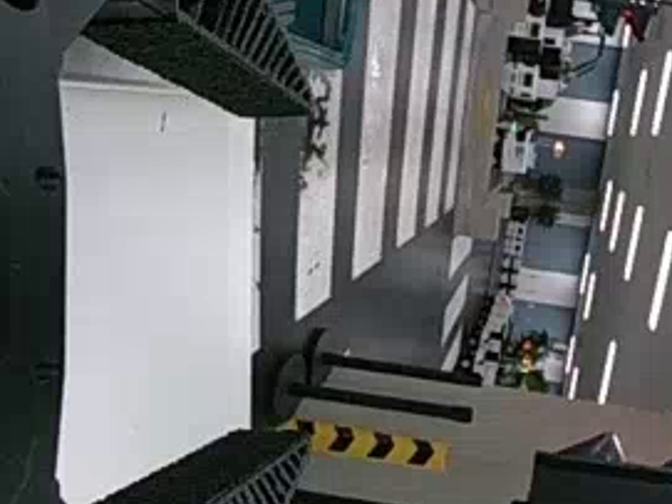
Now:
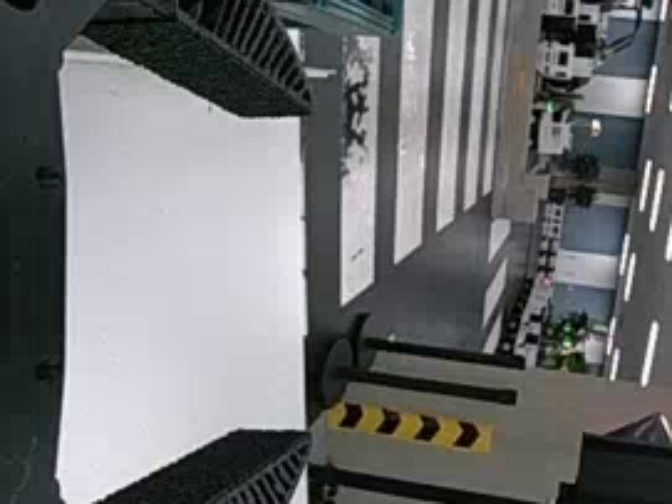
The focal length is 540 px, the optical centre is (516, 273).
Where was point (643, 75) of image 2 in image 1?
[606, 99]
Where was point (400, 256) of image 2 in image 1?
[358, 272]
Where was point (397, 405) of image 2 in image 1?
[352, 422]
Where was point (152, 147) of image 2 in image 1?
[101, 167]
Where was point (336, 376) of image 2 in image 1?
[289, 391]
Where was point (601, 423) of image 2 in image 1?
[554, 441]
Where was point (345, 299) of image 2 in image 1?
[300, 313]
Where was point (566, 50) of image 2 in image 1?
[531, 72]
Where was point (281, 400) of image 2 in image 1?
[225, 416]
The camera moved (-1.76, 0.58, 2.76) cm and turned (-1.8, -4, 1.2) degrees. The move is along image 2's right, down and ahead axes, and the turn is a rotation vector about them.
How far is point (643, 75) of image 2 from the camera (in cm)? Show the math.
Match in image 1: (606, 99)
Lens distortion: small
With the camera's turn undone = (606, 99) rotated by (1.8, 4, -1.2) degrees = (643, 75)
Shift in x = 643 - 643 = 0 px, too small to triangulate
Depth by eye: about 1441.3 cm
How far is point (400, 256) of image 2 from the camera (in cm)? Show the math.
Match in image 1: (358, 272)
Lens distortion: small
With the camera's turn undone = (358, 272) rotated by (1.8, 4, -1.2) degrees = (398, 258)
Shift in x = 398 - 400 = -2 px, too small to triangulate
Depth by eye: about 336.5 cm
